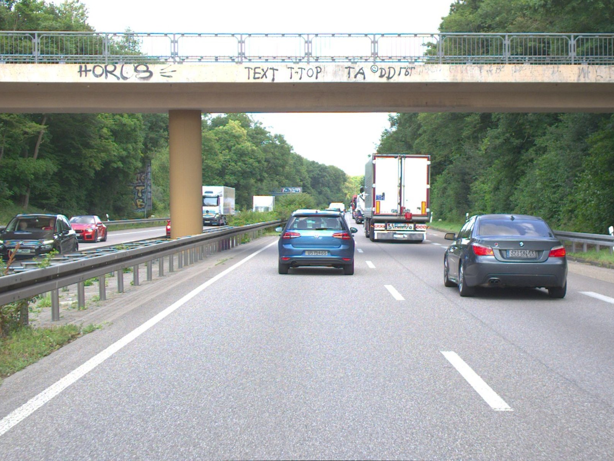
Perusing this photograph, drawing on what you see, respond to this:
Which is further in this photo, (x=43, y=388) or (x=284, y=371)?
(x=284, y=371)

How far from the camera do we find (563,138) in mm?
69356

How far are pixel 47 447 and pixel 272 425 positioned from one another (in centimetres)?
170

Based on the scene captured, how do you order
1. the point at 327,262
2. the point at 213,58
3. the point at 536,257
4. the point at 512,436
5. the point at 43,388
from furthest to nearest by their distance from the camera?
1. the point at 213,58
2. the point at 327,262
3. the point at 536,257
4. the point at 43,388
5. the point at 512,436

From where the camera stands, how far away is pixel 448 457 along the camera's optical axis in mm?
8170

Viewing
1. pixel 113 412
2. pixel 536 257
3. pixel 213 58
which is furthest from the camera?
pixel 213 58

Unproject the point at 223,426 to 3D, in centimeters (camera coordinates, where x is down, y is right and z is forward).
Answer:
(135, -58, 916)

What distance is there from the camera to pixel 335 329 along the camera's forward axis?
16638mm

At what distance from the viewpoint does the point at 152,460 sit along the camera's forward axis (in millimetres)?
7890

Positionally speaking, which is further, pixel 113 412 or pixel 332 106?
pixel 332 106

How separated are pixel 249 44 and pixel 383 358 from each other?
2879cm

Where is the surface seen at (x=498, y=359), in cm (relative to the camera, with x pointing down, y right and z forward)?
(131, 196, 1345)

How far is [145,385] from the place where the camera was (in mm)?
11195

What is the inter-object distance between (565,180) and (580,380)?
2067 inches

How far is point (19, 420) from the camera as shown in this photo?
9159 millimetres

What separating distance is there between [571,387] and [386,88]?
3173 cm

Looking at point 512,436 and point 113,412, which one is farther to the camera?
point 113,412

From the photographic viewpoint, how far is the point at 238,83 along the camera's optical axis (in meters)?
41.9

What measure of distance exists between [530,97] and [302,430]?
35.6m

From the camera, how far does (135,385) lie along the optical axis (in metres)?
11.2

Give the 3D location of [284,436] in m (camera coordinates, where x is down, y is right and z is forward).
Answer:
(1.36, -0.15, 8.77)

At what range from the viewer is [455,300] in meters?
22.0

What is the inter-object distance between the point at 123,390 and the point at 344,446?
2.85m
